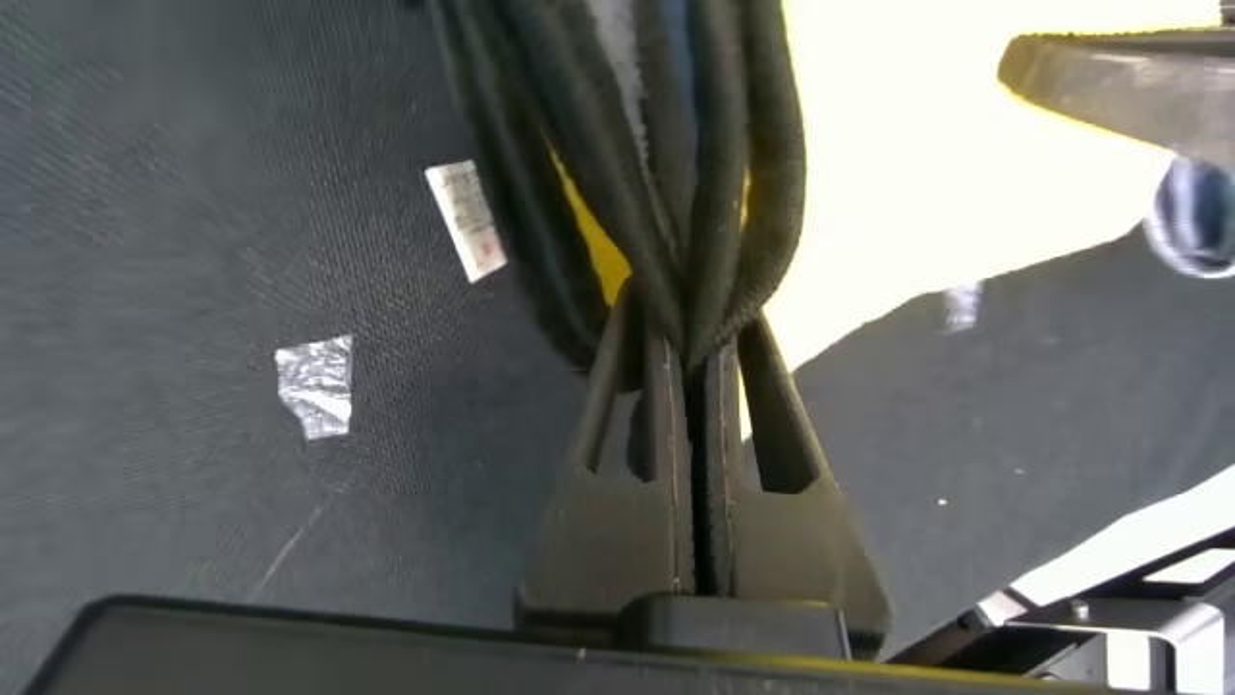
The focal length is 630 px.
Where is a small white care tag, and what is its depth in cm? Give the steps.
Pixel: (452, 176)
Endpoints: (448, 165), (491, 272)
Size in pixels = sqrt((491 - 448)^2 + (272 - 165)^2) = 115 px
Actual size: about 2.8 cm
Distance from the camera = focal length * actual size / size in pixels = 630 * 2.8 / 115 = 15.3 cm
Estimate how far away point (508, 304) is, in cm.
16.4
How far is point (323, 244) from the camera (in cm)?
14.1
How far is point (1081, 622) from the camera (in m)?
0.398
